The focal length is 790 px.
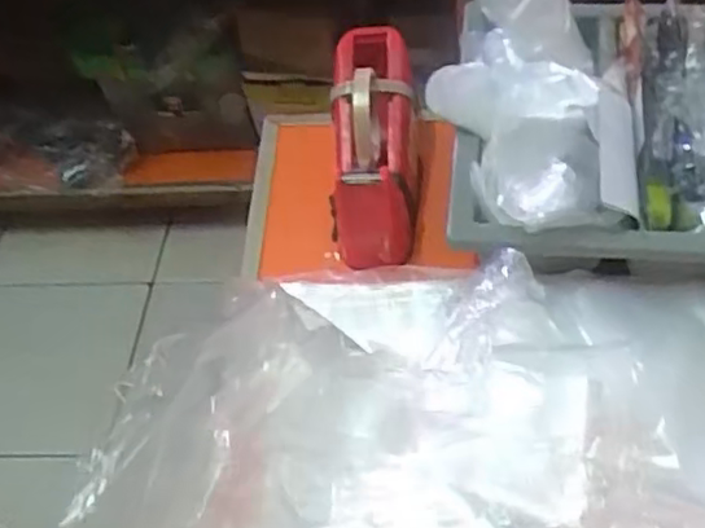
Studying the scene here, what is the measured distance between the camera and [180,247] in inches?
66.15

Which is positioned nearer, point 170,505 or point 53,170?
point 170,505

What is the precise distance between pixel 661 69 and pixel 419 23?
2.403 feet

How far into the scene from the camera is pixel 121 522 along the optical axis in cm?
53.9

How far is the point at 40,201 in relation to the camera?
5.332ft

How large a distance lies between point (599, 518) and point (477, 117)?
31.8 cm

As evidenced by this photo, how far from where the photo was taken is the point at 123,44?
1.394m

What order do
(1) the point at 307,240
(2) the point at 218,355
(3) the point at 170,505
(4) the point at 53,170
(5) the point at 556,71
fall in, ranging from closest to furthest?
1. (2) the point at 218,355
2. (3) the point at 170,505
3. (5) the point at 556,71
4. (1) the point at 307,240
5. (4) the point at 53,170

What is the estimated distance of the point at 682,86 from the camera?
60.0cm

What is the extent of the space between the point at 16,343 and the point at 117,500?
1.286 metres

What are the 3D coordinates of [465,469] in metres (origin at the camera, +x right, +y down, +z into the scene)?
(0.073, 0.131, 0.503)

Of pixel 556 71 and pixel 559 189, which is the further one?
pixel 556 71

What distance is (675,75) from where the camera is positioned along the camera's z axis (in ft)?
1.999

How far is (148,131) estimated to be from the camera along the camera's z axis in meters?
1.591

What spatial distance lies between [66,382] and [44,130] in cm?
53.1

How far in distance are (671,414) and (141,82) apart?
1.193 m

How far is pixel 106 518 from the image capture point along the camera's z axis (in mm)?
541

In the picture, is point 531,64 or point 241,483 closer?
point 241,483

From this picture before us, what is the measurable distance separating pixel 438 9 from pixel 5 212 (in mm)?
973

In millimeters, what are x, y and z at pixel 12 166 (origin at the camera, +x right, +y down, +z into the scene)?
(-667, -194, 1606)

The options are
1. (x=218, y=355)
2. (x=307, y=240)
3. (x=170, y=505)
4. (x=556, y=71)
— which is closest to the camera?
(x=218, y=355)

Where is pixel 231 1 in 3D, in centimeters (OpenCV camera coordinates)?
(-20.6, -44.9, 135.5)

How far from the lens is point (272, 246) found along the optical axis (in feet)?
3.302
